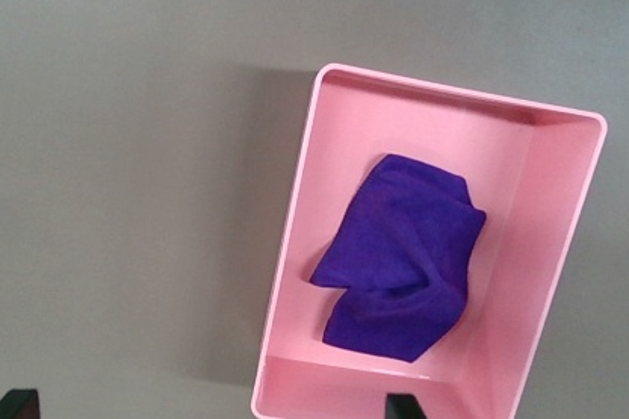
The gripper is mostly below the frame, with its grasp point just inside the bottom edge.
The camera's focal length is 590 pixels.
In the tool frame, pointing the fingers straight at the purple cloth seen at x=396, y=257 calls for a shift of 6 in right and 2 in down.
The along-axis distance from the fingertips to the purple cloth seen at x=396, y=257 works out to 16 in.
